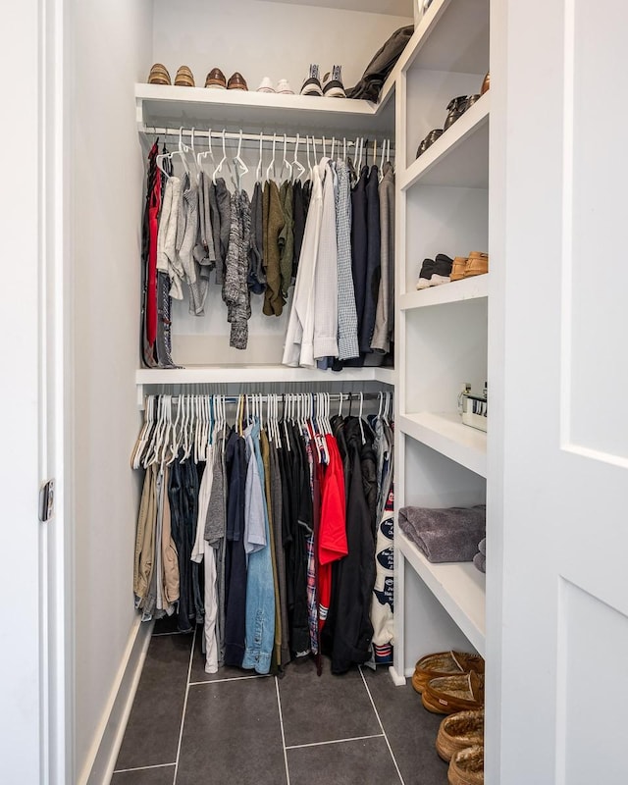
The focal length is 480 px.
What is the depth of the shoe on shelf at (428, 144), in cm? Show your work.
Opposite edges: (442, 129), (415, 156)
Real span parallel to the image plane ≈ 11.8 cm
Span in the image = √((442 − 415)² + (156 − 129)²) = 38 px
Depth = focal length × real span ÷ span in the image = 480 × 11.8 ÷ 38 = 149.1 cm
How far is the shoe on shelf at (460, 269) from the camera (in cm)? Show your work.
Opposite edges: (460, 256), (457, 280)
Real span parallel to the image plane ≈ 6.5 cm
Span in the image = √((460 − 457)² + (280 − 256)²) = 24 px
Depth = focal length × real span ÷ span in the image = 480 × 6.5 ÷ 24 = 130.0 cm
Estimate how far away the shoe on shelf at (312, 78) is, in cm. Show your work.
Opposite edges: (311, 64), (311, 96)
Real span parallel to the image plane ≈ 12.4 cm
Span in the image = 96 − 64 = 32 px
Depth = focal length × real span ÷ span in the image = 480 × 12.4 ÷ 32 = 186.0 cm
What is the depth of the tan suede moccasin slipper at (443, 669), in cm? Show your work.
Opposite edges: (411, 682), (483, 660)
Real span parallel to the image plane ≈ 26.7 cm
Span in the image = √((483 − 411)² + (682 − 660)²) = 75 px
Depth = focal length × real span ÷ span in the image = 480 × 26.7 ÷ 75 = 170.9 cm
